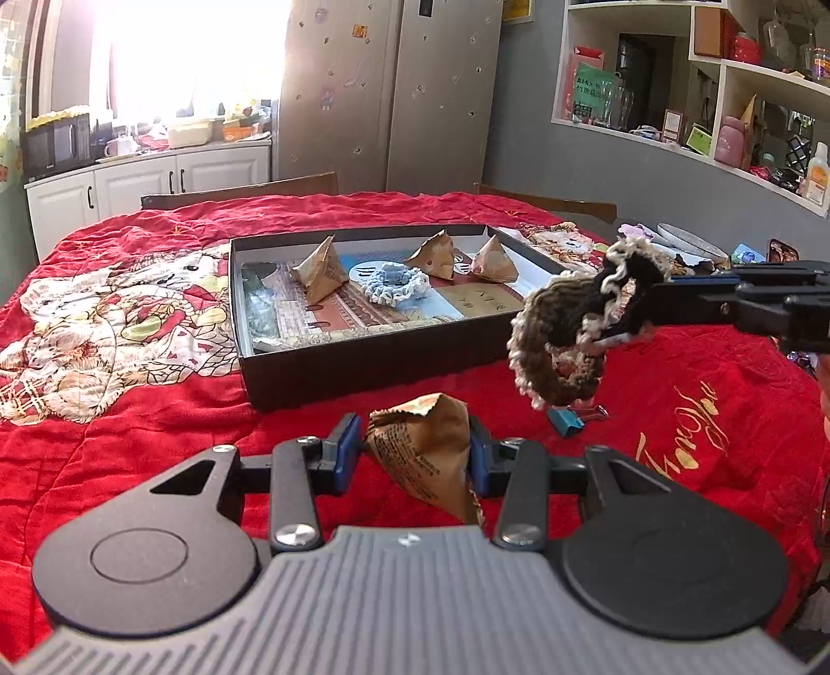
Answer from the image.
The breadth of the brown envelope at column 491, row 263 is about 40 mm.
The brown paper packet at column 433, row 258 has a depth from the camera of 394 mm.
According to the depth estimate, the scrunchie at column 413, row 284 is 334 mm from the camera.
